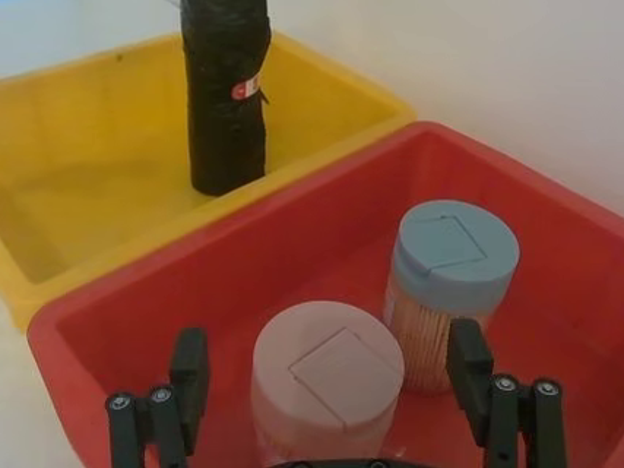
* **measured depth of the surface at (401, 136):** 12 inches.
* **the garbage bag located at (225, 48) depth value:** 12 inches.
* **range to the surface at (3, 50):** 19 inches.
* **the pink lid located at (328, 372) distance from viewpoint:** 7 inches.
